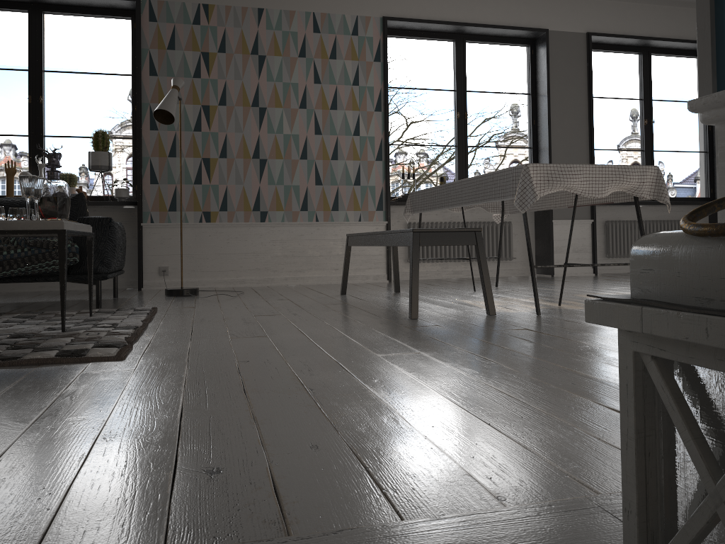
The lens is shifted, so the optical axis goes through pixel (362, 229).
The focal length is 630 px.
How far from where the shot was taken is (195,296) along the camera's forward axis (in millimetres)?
4670

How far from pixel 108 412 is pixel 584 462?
1.05 m

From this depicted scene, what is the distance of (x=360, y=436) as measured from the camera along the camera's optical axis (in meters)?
1.25

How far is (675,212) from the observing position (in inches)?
289

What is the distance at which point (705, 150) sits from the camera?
24.3ft

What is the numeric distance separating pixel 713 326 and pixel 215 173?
556 cm

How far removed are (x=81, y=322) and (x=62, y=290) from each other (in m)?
0.44

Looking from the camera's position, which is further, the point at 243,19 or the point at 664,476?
the point at 243,19

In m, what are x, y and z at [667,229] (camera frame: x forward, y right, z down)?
(7.24, 3.52, 0.00)

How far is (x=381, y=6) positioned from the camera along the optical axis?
6.22 metres

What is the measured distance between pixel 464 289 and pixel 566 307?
1539 millimetres

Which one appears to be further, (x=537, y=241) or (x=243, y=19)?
(x=537, y=241)

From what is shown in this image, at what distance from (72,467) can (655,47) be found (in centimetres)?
769

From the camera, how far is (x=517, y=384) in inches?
65.8

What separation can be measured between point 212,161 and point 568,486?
519 cm

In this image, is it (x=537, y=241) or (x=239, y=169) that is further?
(x=537, y=241)

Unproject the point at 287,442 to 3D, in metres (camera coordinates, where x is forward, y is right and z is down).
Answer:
(1.23, -0.15, 0.42)

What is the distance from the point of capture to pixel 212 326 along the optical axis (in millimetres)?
3001

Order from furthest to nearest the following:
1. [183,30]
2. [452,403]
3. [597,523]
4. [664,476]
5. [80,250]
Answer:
[183,30] → [80,250] → [452,403] → [597,523] → [664,476]

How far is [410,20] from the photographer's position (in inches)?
246

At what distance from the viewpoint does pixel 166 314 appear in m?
3.53

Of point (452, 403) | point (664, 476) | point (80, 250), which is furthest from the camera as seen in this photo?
point (80, 250)

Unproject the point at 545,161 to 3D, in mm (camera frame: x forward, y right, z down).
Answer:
(6661, 1946, -723)
